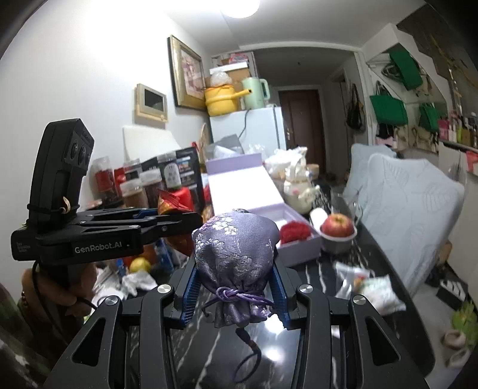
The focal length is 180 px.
- Seen from the camera, which direction should I sweep my arm to get from the plump purple brocade drawstring pouch over to the red apple: left or right?
= right
- If the wrist camera were rolled a half turn about its viewing axis before the shot, which side of the red apple would the plump purple brocade drawstring pouch appear on, right or left?
= right
- If a sonar at the camera pinged, whose echo would come back last, the plump purple brocade drawstring pouch or the red apple?
= the red apple
